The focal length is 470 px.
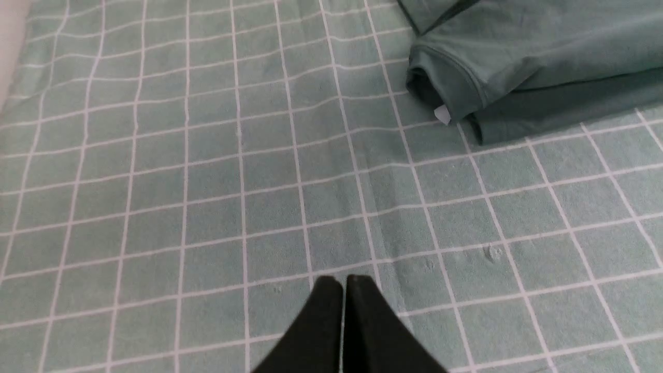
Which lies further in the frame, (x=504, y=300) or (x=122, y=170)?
(x=122, y=170)

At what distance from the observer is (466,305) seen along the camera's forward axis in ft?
1.02

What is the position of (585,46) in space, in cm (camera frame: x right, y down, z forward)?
(18.3, -10.7, 34.3)

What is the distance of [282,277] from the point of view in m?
0.33

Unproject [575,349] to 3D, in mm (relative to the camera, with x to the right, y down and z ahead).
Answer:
(150, 98, 291)

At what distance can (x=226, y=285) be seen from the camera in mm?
335

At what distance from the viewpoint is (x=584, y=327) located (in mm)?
298

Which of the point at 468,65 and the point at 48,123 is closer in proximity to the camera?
the point at 468,65

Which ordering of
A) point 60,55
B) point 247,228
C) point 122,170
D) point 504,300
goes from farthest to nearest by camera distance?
1. point 60,55
2. point 122,170
3. point 247,228
4. point 504,300

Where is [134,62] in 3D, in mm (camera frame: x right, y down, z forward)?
(-199, -130, 470)

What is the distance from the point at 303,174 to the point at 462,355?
17.9 centimetres

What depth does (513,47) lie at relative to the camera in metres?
0.38

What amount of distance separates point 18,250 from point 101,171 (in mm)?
87

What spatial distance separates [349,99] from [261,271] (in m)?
0.17

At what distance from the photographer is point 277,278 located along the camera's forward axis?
0.33 metres

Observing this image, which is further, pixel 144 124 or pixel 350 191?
pixel 144 124

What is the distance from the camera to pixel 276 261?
34.2 centimetres

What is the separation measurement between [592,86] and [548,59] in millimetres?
62

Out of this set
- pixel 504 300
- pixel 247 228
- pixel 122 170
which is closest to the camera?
pixel 504 300

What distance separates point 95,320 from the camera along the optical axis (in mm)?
330

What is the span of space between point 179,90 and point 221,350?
0.826 ft

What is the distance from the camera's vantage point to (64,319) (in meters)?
0.33

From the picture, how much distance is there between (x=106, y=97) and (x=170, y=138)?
0.294 ft
